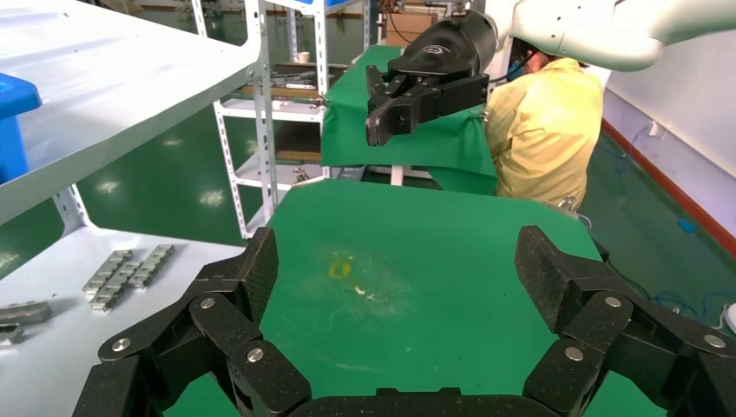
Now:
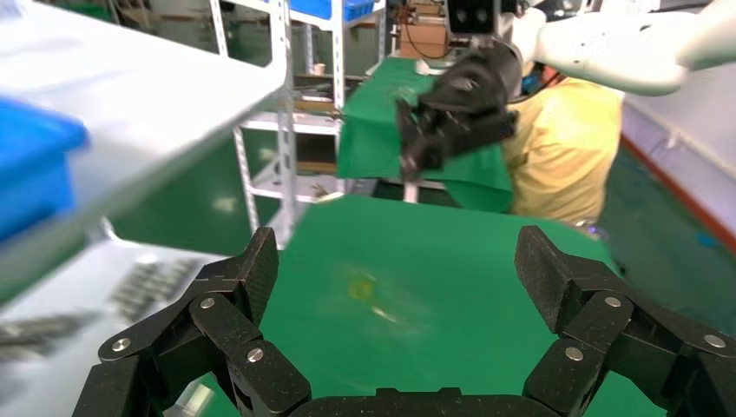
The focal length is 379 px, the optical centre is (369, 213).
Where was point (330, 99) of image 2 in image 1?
[314, 86]
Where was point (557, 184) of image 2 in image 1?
[541, 169]
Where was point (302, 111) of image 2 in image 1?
[285, 99]
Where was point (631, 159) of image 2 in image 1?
[614, 146]
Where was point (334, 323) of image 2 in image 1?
[314, 303]
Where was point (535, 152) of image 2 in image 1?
[518, 138]
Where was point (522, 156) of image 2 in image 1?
[505, 142]
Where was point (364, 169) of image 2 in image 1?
[349, 156]
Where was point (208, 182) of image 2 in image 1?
[192, 174]
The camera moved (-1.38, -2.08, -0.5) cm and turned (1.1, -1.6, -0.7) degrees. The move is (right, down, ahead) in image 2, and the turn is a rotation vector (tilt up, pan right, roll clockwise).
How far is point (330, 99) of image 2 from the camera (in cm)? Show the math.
Match in image 1: (314, 86)
Lens distortion: small
Corrected for the turn = (314, 86) rotated by (-1.1, 1.6, 0.7) degrees = (327, 94)
Disparity in y = 94 - 99 = -5 px, too small to triangulate
Depth ~ 171.1 cm
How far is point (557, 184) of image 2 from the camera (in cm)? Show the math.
Match in image 1: (541, 169)
Lens distortion: small
Corrected for the turn = (541, 169) rotated by (-1.1, 1.6, 0.7) degrees = (554, 178)
Disparity in y = 178 - 184 = -6 px, too small to triangulate
Depth ~ 136.7 cm
